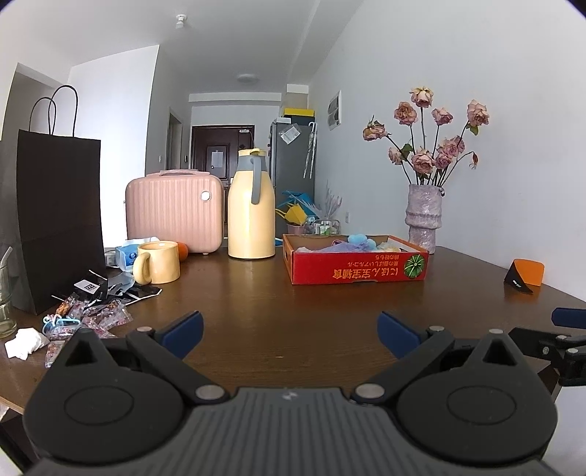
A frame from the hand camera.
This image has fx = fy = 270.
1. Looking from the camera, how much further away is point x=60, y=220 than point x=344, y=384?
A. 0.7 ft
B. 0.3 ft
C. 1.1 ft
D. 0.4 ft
D
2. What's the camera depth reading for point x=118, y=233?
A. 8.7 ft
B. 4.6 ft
A
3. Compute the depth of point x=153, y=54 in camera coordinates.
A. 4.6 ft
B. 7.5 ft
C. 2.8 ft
B
